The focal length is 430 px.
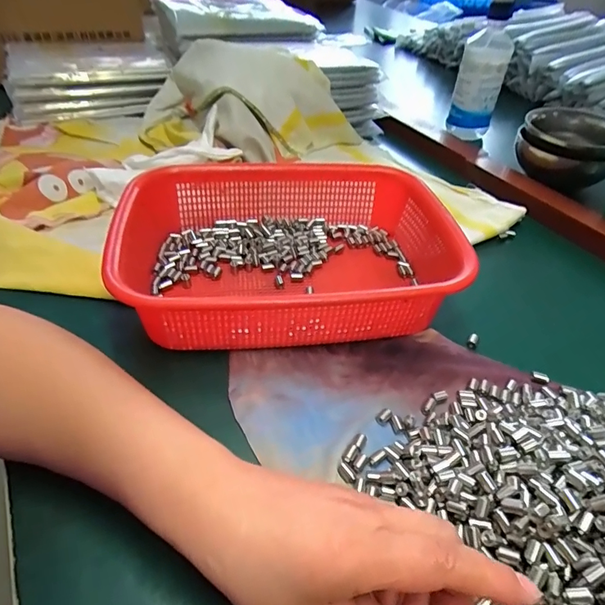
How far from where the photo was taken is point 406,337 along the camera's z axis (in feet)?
1.219

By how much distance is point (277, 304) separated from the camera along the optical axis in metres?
0.295

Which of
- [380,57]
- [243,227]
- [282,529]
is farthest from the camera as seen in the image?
[380,57]

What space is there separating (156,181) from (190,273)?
98 millimetres

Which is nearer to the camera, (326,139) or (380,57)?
(326,139)

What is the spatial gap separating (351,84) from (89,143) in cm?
39.4

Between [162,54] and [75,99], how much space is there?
0.177 m

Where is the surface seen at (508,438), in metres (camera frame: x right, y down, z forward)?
(0.135, 0.089, 0.284)

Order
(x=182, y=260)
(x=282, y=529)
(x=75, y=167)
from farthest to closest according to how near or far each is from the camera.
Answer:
1. (x=75, y=167)
2. (x=182, y=260)
3. (x=282, y=529)

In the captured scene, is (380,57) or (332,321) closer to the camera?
(332,321)

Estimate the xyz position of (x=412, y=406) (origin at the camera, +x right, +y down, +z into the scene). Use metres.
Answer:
(0.082, 0.077, 0.322)

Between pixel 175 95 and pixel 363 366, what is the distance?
1.808ft

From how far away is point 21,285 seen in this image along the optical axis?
39.1 centimetres

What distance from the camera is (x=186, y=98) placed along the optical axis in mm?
660

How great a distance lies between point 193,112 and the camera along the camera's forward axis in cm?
67.5

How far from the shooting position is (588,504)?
23.7 centimetres

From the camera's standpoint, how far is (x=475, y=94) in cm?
65.7

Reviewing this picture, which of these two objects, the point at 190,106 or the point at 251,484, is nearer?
the point at 251,484

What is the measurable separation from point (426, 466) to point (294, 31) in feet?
2.292

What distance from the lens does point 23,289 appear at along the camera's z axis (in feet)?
1.279

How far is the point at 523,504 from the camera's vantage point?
0.787ft

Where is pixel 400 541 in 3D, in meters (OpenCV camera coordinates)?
(0.041, 0.100, 0.181)

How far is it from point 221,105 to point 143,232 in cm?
23.2
